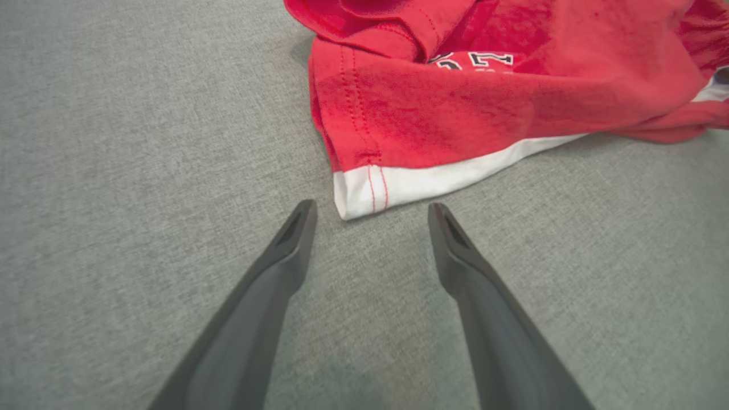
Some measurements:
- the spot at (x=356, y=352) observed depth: 9.3 centimeters
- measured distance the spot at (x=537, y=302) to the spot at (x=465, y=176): 6.0 centimeters
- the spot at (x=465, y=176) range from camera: 12.4 centimeters
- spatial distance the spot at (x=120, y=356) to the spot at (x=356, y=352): 7.4 centimeters
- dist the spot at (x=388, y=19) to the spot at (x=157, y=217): 12.5 centimeters
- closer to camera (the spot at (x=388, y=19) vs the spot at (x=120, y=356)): The spot at (x=120, y=356)
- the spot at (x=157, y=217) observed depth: 10.2 centimeters
